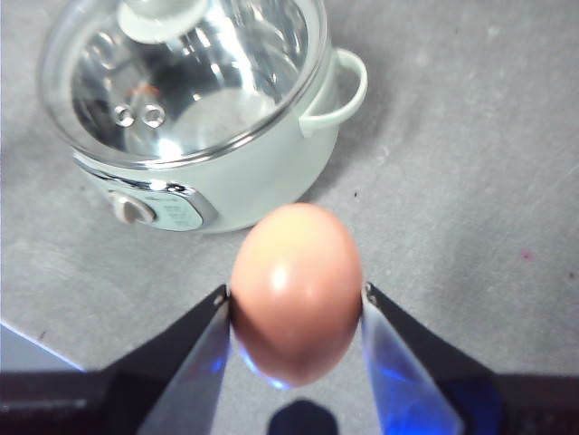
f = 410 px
Which is the more distant of the egg at (295, 291) and the pot at (217, 172)?
I'd go with the pot.
Are the camera and point (183, 248) separated by more than 500mm?
No.
Give the depth of point (145, 73) relative to the camera.
That's 432mm.
Which is nearer to us in this shot, point (358, 217) or point (461, 62)?
The closer one is point (358, 217).
Distance from camera: which is greater, point (245, 207) or point (118, 246)?
point (118, 246)
Depth estimate for point (191, 168), please.
Approximately 287mm.
What is the Euclidean distance between the egg at (295, 291) and point (245, 207)?
It comes to 243mm.
